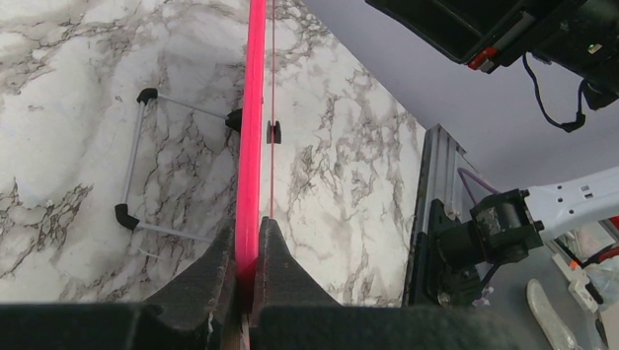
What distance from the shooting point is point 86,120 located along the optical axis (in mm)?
369

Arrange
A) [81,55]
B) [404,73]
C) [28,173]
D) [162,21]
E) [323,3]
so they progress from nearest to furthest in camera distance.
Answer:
[28,173] < [81,55] < [162,21] < [323,3] < [404,73]

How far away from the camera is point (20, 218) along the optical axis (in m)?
0.297

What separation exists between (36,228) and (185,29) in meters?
0.313

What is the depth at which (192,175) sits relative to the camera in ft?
1.391

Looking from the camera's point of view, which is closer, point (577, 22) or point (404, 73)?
point (577, 22)

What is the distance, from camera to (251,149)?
0.120m

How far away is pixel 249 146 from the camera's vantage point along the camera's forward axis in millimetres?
121

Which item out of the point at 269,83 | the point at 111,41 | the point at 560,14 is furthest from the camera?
the point at 269,83

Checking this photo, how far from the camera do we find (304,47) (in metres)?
0.693

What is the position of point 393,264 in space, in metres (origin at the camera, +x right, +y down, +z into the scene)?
(0.111, 0.120, 0.585)

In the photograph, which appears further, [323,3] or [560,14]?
[323,3]

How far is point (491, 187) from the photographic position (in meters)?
0.915

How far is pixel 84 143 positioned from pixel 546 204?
0.542m

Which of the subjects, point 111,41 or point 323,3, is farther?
point 323,3

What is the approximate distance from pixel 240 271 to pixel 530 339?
781 mm

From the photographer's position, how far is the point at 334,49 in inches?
29.89

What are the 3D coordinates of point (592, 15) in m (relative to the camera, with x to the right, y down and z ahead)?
(0.173, -0.098, 0.276)

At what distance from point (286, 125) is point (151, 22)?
0.208 m

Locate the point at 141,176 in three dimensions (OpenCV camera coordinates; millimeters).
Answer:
(-156, 2, 383)

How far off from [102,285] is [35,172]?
4.13 inches

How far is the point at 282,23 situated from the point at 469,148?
479mm

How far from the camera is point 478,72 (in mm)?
809
